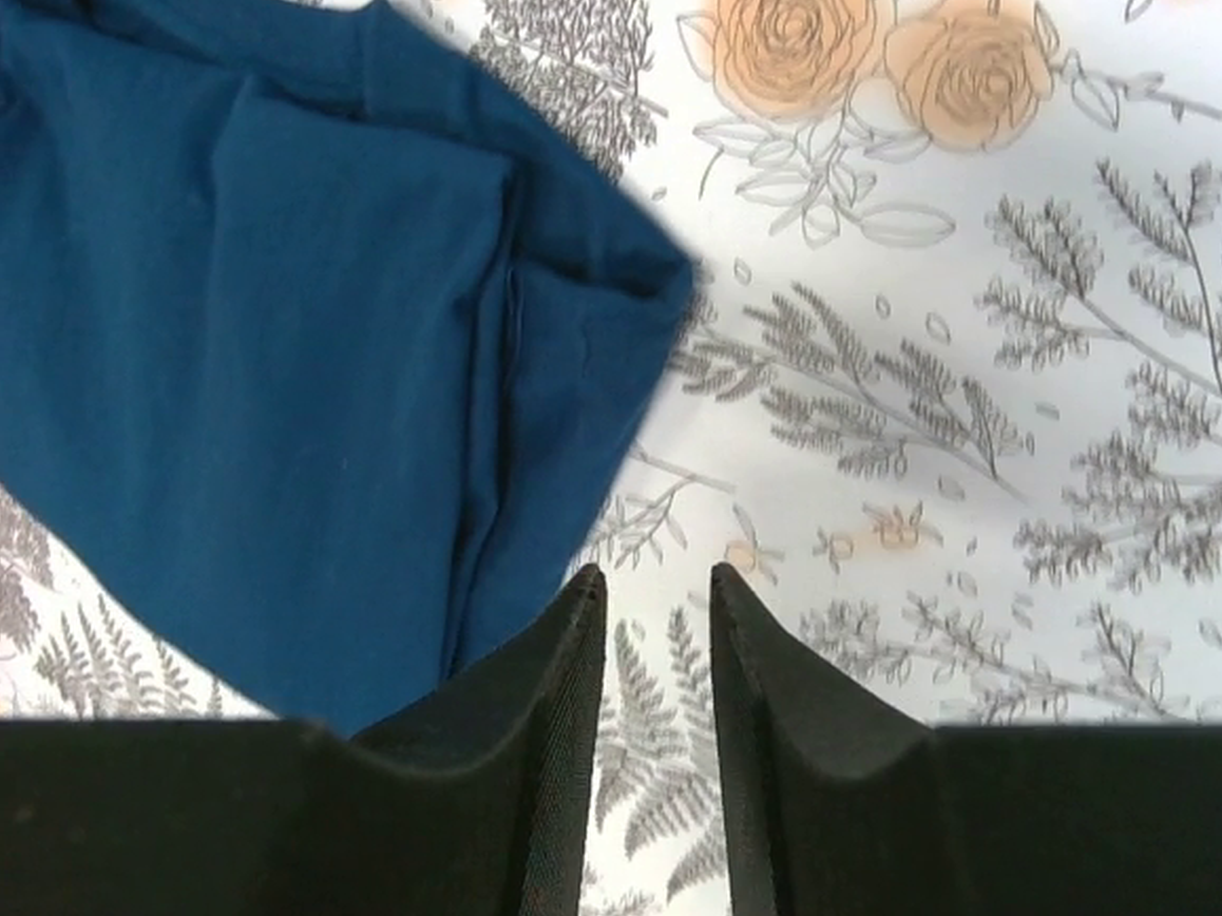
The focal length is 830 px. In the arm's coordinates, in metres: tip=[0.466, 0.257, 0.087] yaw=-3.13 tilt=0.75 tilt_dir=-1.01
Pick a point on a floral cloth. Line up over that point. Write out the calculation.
Floral cloth: pixel (997, 406)
Where the gripper would land: (779, 487)
Offset right in the image ≈ 0.049 m
Offset up in the image ≈ 0.025 m
Image right, in the arm's axes = (cos(yaw), sin(yaw)) = (cos(-3.13), sin(-3.13)) = (-1.000, -0.012)
Image up, in the arm's axes = (-sin(yaw), cos(yaw)) = (0.012, -1.000)
Move = offset right · image right + offset up · image up = 0.049 · (-1.000, -0.012) + 0.025 · (0.012, -1.000) = (-0.049, -0.026) m
New position = tip + move = (0.466, 0.257) + (-0.049, -0.026) = (0.417, 0.231) m
Length of the move = √((-0.049)² + (-0.026)²) = 0.055 m
Already lined up (within 0.02 m)? 0.055 ≥ 0.02, so no
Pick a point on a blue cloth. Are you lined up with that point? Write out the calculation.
Blue cloth: pixel (332, 332)
Where the gripper would land: (779, 487)
Offset right in the image ≈ -0.121 m
Offset up in the image ≈ 0.036 m
Image right, in the arm's axes = (cos(yaw), sin(yaw)) = (cos(-3.13), sin(-3.13)) = (-1.000, -0.012)
Image up, in the arm's axes = (-sin(yaw), cos(yaw)) = (0.012, -1.000)
Move = offset right · image right + offset up · image up = -0.121 · (-1.000, -0.012) + 0.036 · (0.012, -1.000) = (0.121, -0.035) m
New position = tip + move = (0.466, 0.257) + (0.121, -0.035) = (0.587, 0.222) m
Length of the move = √(0.121² + (-0.035)²) = 0.126 m
Lined up (within 0.02 m)? 0.126 ≥ 0.02, so no
